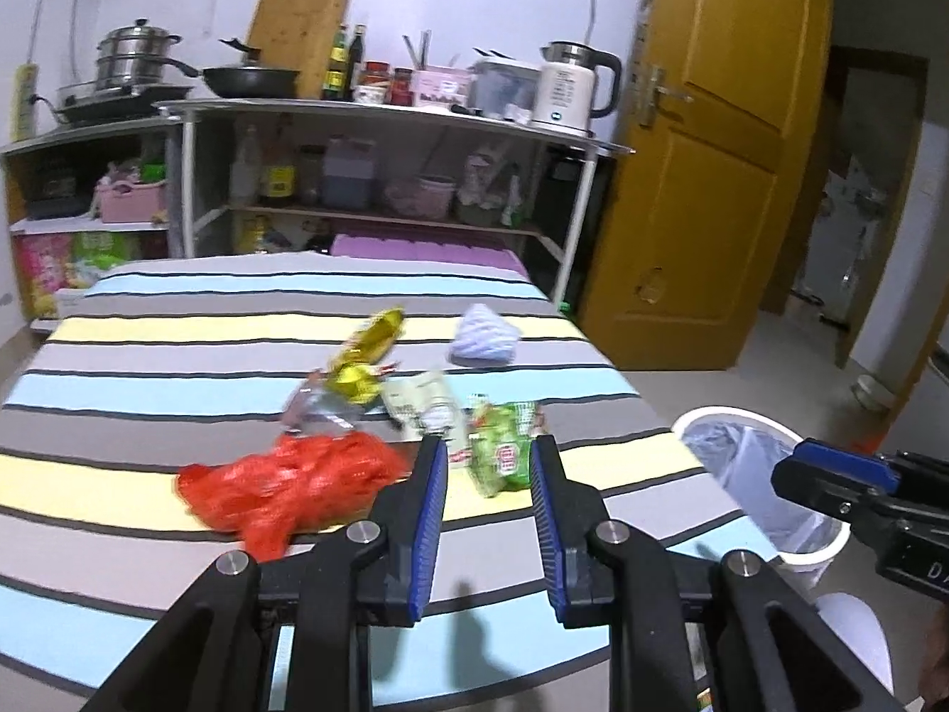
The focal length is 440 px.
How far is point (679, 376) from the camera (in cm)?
153.9
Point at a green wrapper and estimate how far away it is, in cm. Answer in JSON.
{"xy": [504, 466], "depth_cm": 25.9}
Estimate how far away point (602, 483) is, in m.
0.289
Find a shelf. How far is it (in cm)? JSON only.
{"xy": [391, 111], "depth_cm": 87.1}
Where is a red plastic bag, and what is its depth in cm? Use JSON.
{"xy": [292, 484], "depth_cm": 19.3}
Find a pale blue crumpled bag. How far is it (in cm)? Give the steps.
Position in the image: (484, 340)
Edges: (457, 328), (516, 355)
Apparent size = sqrt((516 - 457)^2 + (355 - 328)^2) = 65 px
Actual size: about 5.6 cm
Depth = focal length * actual size / apparent size = 440 * 5.6 / 65 = 37.9 cm
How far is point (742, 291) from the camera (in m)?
1.472
